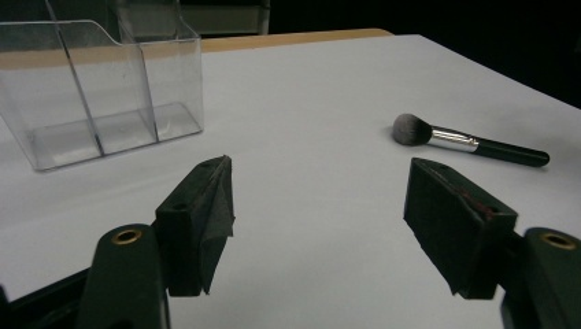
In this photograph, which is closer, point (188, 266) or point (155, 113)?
point (188, 266)

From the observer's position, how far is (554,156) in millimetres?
337

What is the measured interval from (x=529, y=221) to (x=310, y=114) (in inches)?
8.80

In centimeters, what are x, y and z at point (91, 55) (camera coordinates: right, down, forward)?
(-12.5, -6.8, 18.4)

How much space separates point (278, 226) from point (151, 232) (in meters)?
0.14

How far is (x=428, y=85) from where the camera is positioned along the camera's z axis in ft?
1.43

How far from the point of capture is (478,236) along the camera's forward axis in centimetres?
6.8

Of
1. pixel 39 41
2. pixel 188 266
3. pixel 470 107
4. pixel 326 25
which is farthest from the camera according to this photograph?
pixel 326 25

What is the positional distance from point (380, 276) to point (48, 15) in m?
0.28

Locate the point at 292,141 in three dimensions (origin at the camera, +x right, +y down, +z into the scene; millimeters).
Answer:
(2, -22, 284)

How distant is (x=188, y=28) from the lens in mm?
230

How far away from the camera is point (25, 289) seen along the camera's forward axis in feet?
0.50

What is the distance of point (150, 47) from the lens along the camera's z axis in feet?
0.66

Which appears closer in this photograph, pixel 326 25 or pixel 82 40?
pixel 82 40

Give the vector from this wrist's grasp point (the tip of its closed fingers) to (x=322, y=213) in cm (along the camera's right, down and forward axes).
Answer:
(1.4, 2.9, 11.0)

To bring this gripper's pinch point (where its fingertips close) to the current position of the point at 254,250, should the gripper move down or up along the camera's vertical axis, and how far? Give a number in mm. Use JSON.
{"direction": "down", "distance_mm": 47}

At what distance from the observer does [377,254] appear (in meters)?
0.20

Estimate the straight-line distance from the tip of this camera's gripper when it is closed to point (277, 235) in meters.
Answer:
0.10

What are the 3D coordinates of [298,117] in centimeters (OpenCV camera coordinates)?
(0.8, -5.1, 31.9)

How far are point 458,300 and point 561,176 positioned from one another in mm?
231

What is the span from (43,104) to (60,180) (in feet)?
0.18

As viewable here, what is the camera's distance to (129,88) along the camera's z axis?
21.0 cm

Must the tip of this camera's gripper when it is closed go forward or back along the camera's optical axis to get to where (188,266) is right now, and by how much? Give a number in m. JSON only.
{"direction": "back", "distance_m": 0.043}

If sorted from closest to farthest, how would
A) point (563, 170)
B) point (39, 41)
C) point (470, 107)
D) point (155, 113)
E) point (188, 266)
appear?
point (188, 266) < point (39, 41) < point (155, 113) < point (563, 170) < point (470, 107)

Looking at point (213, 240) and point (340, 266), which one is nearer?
point (213, 240)

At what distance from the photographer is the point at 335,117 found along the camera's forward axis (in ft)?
1.09

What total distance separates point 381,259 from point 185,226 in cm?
16.6
